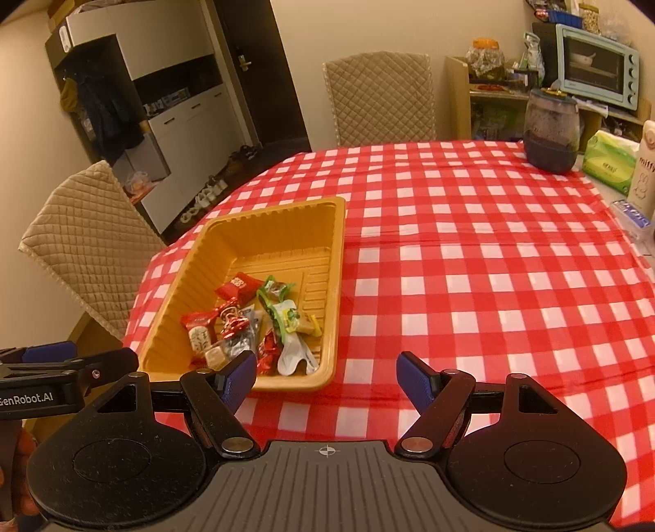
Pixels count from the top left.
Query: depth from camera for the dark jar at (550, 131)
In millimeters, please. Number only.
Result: 418
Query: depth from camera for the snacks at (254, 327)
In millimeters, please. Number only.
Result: 342
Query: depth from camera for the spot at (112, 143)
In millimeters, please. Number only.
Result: 1632
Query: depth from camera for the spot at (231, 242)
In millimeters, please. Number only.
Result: 455
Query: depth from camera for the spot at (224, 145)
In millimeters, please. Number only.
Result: 2752
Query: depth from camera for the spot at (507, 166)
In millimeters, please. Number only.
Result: 510
